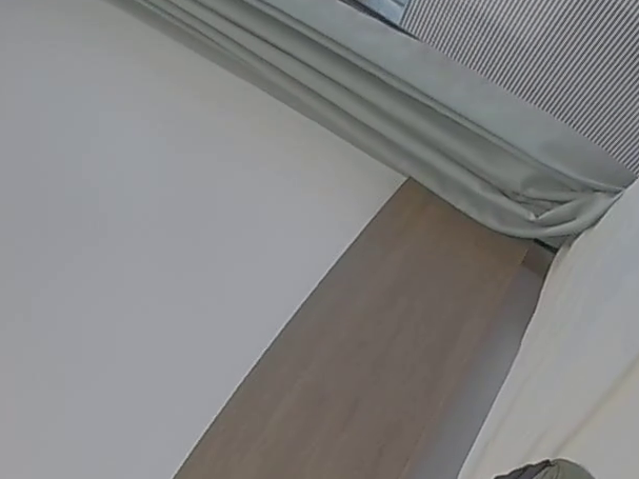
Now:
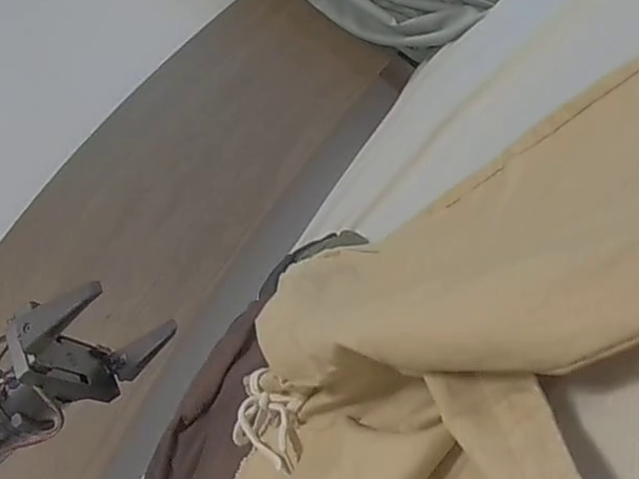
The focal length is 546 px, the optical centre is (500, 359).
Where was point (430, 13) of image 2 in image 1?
[564, 203]
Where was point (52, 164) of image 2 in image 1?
[234, 376]
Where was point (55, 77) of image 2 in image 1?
[226, 291]
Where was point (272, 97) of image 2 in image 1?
[430, 298]
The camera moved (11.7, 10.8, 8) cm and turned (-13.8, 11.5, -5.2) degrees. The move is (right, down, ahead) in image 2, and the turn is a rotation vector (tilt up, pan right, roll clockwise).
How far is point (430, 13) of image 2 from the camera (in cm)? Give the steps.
In image 1: (564, 203)
Lens distortion: too large to triangulate
Depth ≈ 115.1 cm
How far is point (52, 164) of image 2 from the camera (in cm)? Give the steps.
In image 1: (234, 376)
Lens distortion: too large to triangulate
Depth ≈ 83.6 cm
